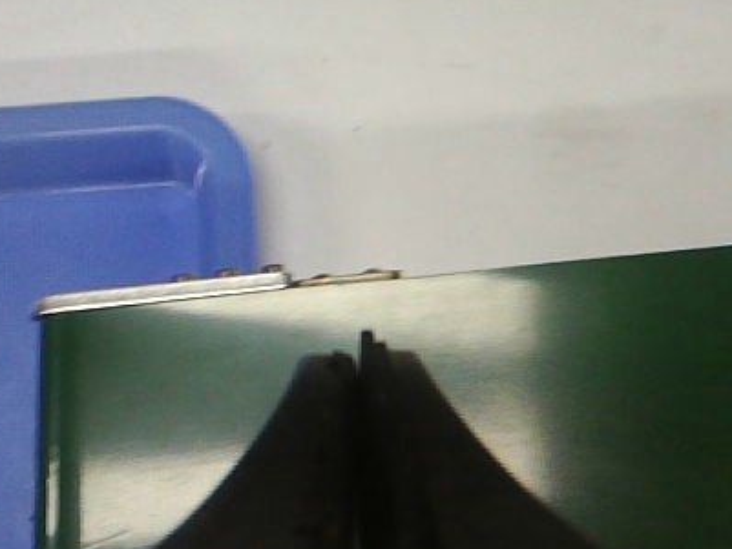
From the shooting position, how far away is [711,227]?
1.092 ft

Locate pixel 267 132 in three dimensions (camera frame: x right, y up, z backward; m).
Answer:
(-0.039, 0.056, -0.348)

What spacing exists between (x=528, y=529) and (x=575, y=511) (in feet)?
0.63

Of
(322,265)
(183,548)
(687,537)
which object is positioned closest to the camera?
(183,548)

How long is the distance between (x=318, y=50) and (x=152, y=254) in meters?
0.10

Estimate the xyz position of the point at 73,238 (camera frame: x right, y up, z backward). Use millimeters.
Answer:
(-110, 14, -338)

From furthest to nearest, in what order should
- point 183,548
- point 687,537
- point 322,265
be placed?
point 322,265, point 687,537, point 183,548

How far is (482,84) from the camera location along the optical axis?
35.0 cm

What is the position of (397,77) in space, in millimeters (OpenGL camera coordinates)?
(12, 79, -352)

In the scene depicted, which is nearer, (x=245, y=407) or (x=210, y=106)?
(x=245, y=407)

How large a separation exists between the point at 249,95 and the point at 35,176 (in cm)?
8.7

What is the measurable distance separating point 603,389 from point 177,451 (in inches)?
4.89

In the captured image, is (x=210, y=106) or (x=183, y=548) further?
(x=210, y=106)

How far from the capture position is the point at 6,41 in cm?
35.8

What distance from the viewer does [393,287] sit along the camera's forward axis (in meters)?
0.27

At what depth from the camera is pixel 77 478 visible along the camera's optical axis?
262 millimetres

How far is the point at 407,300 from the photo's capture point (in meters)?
0.27

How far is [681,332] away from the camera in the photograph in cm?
26.7

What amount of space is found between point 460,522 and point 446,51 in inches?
11.78

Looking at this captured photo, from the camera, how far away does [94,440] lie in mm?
263

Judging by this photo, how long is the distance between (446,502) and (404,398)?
0.082 feet

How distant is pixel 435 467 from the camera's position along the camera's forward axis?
8.7 cm

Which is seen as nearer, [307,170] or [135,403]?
[135,403]
